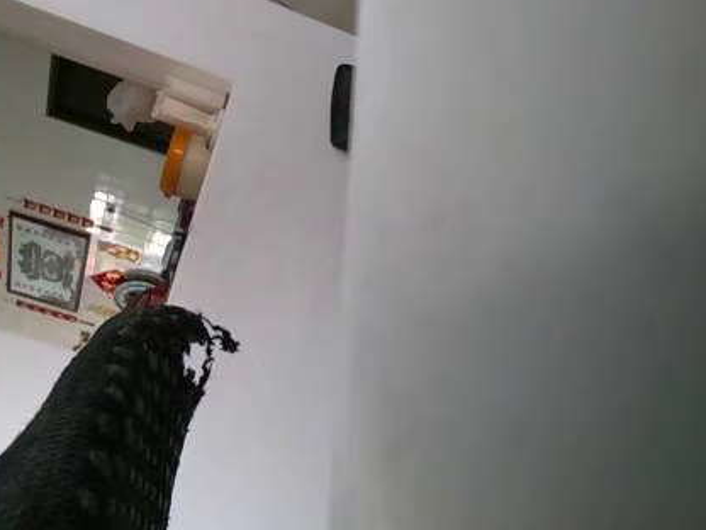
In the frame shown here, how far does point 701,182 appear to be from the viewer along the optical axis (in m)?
0.11

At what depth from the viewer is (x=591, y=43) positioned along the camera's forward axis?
111mm

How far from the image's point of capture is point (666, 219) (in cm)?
11.0

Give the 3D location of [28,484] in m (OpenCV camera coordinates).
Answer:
(-0.031, 0.021, 0.062)

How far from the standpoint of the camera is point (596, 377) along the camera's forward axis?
82mm

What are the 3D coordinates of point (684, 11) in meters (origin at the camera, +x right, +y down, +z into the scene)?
(0.049, -0.037, 0.105)

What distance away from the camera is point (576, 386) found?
0.273 ft

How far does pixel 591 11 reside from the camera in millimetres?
110

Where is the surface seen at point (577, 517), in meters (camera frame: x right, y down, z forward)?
(0.027, 0.030, 0.082)

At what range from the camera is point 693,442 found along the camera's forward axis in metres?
0.08

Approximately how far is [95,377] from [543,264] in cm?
7.5

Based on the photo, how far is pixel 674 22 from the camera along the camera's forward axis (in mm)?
105

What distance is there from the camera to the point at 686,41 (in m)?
0.10
